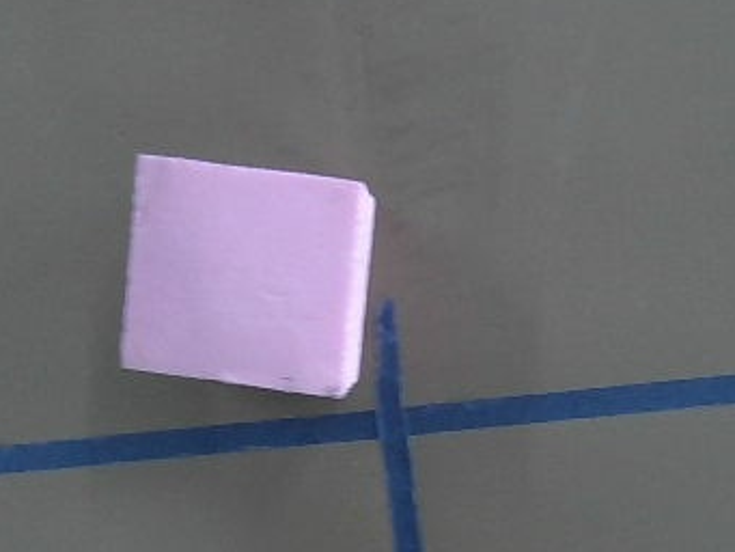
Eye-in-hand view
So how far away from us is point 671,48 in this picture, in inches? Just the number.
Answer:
12.9
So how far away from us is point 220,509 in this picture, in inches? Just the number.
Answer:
13.2
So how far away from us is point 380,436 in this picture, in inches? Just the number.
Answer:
13.1
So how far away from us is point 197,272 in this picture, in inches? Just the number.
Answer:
10.9
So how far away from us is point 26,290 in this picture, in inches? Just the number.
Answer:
13.4
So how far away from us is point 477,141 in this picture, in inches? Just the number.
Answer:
13.1
